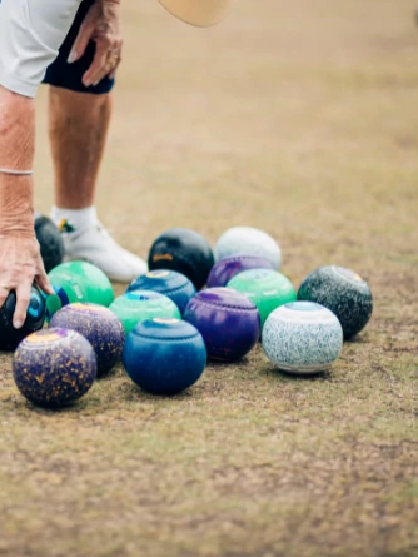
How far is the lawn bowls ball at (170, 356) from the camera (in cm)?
294.7
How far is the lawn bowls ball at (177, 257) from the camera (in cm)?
401.2
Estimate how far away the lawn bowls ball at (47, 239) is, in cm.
402.3
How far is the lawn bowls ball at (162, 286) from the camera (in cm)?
352.7
